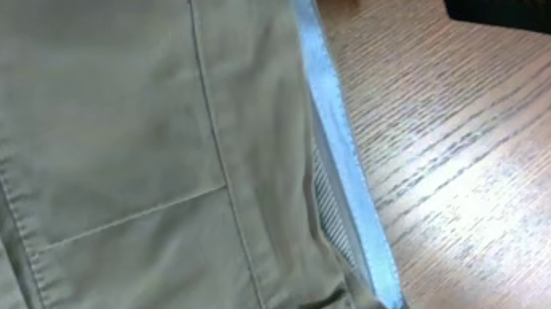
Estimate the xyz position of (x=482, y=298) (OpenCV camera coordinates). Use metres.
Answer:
(0.105, 0.074, 0.270)

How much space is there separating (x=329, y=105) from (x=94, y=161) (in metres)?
0.10

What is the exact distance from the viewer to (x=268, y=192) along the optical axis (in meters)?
0.21

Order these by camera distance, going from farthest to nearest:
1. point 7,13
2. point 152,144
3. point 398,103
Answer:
point 398,103
point 152,144
point 7,13

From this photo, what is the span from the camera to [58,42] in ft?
0.58

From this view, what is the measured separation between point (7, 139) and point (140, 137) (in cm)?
4.5

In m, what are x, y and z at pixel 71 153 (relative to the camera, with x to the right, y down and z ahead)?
(-0.072, 0.000, 0.181)

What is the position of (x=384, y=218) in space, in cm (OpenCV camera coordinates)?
(4.9, 2.9, 23.9)

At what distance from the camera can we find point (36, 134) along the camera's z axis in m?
0.18

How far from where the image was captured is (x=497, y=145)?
0.27m

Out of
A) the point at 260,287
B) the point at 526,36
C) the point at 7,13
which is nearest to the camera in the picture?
the point at 7,13

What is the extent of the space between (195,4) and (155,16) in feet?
0.05

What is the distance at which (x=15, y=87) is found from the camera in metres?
0.17

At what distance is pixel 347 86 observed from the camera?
0.742ft

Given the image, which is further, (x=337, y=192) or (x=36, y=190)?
(x=337, y=192)

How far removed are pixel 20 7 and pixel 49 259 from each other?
0.09 metres

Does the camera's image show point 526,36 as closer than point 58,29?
No

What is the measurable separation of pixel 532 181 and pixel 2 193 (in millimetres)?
250

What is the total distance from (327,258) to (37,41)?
0.14 m

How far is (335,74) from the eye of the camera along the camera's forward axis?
22.3cm

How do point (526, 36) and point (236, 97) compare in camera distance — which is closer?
point (236, 97)

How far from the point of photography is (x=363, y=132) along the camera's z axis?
23.1 centimetres

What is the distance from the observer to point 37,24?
17.3 cm
